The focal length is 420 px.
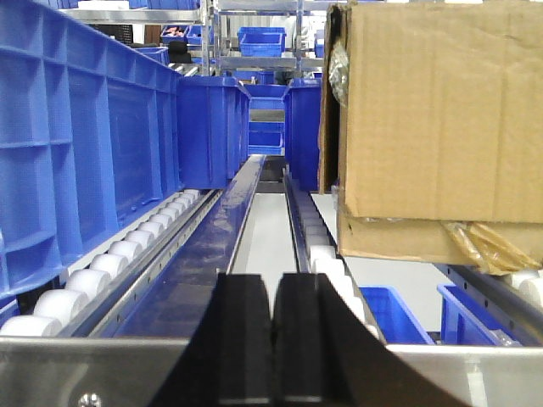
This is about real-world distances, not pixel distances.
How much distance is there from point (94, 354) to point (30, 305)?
0.337 ft

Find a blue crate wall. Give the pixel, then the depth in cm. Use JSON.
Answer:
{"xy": [76, 152], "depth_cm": 32.0}

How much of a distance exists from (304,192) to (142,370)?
0.480 meters

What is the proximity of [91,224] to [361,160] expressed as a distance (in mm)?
225

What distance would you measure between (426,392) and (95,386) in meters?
0.190

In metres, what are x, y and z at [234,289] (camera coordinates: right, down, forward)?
(-0.009, 0.024, 0.101)

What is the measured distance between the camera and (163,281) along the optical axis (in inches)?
11.53

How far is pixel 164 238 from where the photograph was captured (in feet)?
1.533

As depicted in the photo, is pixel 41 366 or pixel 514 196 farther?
pixel 514 196

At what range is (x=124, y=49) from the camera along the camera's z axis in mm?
392

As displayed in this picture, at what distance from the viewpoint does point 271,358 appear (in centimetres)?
7.7

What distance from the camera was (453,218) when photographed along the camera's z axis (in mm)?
338

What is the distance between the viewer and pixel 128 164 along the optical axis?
0.428 meters

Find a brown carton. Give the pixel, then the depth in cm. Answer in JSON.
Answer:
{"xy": [441, 118], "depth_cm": 32.7}

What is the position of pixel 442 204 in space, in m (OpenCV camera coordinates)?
(0.137, 0.011, 0.337)

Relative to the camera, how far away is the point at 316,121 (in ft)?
2.088

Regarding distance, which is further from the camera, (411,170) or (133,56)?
(133,56)

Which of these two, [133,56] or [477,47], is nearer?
[477,47]

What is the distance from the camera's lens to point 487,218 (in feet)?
1.101
